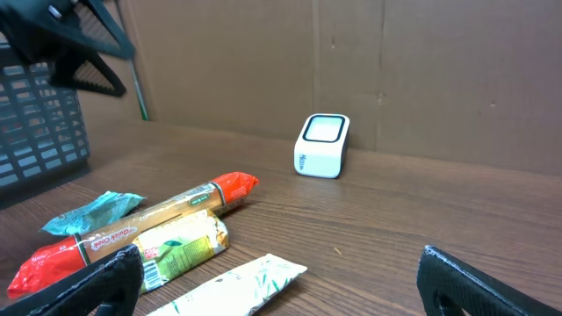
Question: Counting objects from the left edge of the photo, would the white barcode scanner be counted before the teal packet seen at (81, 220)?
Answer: no

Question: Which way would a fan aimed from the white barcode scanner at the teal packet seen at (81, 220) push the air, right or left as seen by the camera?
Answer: left

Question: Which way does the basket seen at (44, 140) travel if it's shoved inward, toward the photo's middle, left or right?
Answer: right

